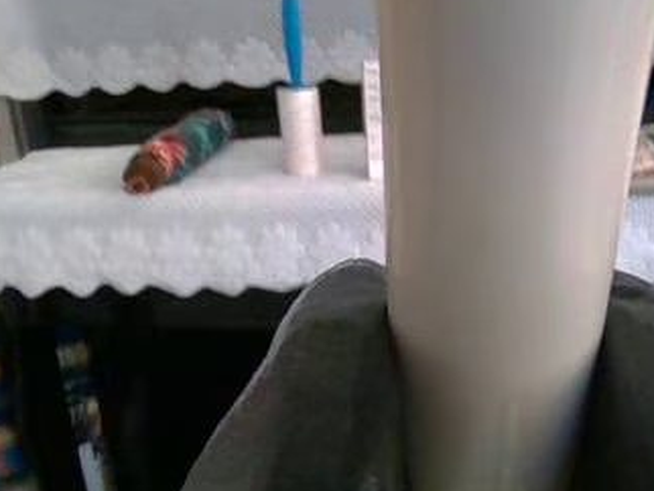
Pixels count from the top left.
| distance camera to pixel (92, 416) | 1268 millimetres |
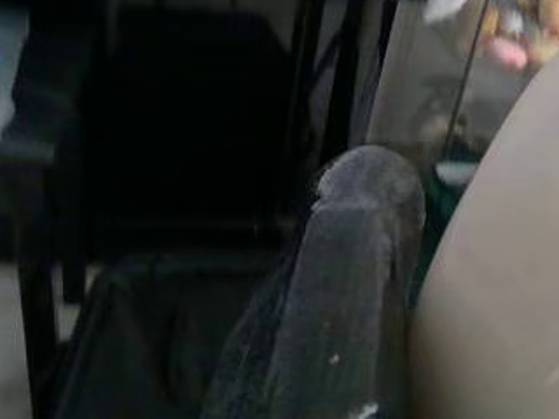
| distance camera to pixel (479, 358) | 62 millimetres |
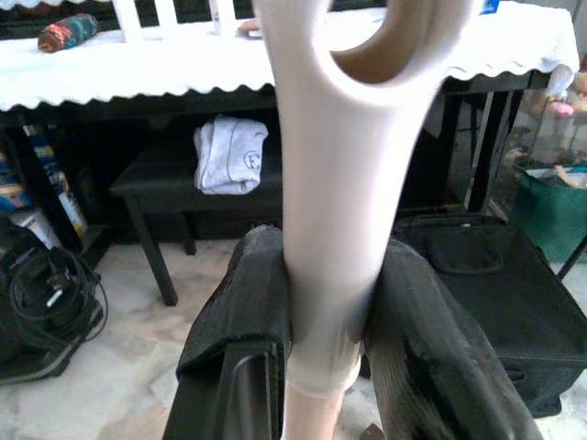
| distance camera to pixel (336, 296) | 74 millimetres |
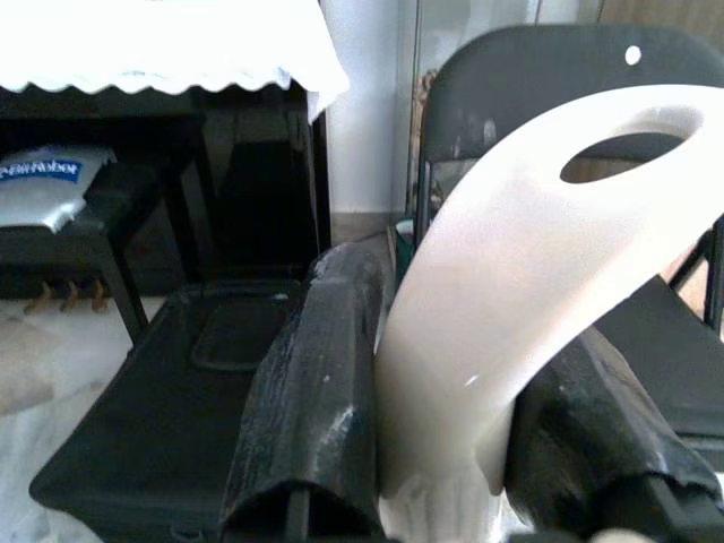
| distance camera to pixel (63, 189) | 736 millimetres |
